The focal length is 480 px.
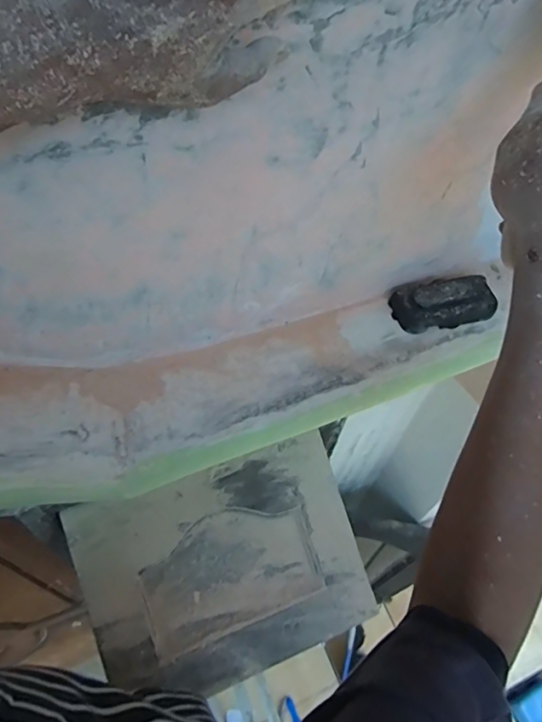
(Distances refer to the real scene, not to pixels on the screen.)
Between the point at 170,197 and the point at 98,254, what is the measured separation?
0.06m

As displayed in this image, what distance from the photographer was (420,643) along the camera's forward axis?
249 millimetres

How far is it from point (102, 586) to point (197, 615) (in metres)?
0.13

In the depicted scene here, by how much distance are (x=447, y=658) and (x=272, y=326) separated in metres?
0.31

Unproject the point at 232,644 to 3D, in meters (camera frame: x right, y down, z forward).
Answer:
(-0.052, 0.382, 0.653)

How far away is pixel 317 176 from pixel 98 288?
18.0 cm

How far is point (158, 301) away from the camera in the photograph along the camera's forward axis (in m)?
0.39

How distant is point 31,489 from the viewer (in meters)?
0.34

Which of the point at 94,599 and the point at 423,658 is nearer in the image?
the point at 423,658

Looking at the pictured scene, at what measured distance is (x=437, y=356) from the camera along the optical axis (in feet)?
1.57

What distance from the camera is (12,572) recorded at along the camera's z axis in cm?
97.5

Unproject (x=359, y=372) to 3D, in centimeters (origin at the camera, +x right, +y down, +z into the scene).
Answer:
(8.5, 1.1, 46.5)

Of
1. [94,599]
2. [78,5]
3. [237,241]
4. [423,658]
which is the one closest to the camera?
[78,5]

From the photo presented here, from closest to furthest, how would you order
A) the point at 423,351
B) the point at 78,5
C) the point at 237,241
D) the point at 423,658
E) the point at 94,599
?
the point at 78,5 < the point at 423,658 < the point at 237,241 < the point at 423,351 < the point at 94,599

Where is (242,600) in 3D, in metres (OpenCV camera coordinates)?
(-0.040, 0.333, 0.672)

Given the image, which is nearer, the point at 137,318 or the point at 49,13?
the point at 49,13

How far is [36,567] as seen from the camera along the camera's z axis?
39.95 inches

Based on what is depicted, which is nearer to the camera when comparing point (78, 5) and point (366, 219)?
point (78, 5)

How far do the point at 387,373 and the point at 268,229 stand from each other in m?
0.18

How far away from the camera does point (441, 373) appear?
47.9 centimetres

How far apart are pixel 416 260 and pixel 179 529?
18.12 inches

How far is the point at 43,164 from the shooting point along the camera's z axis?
269mm

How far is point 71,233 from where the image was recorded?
30.9 cm
